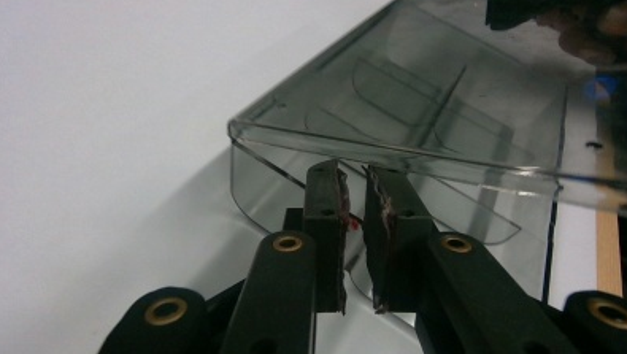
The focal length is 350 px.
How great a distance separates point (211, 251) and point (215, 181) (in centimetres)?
3.6

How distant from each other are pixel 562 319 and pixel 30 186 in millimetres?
185

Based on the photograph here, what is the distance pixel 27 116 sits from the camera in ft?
0.55

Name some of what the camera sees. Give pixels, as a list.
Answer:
- lid (429, 92)

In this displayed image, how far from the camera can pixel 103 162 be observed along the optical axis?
160 millimetres

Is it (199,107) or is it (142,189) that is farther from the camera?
(199,107)

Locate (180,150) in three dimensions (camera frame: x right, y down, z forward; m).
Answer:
(-0.067, -0.013, 0.173)

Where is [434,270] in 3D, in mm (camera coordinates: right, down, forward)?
(25, 19, 69)

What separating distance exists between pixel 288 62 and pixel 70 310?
0.606 feet

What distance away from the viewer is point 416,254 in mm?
77

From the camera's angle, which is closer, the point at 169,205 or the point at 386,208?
the point at 386,208

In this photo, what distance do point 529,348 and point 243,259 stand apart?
11.5 cm

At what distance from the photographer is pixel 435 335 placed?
71 mm

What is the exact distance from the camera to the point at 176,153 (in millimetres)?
172

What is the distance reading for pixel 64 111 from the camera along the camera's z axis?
6.81 inches

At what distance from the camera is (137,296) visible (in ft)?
0.42

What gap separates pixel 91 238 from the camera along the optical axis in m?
0.14

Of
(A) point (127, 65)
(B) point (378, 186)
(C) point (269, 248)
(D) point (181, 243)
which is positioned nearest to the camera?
(C) point (269, 248)
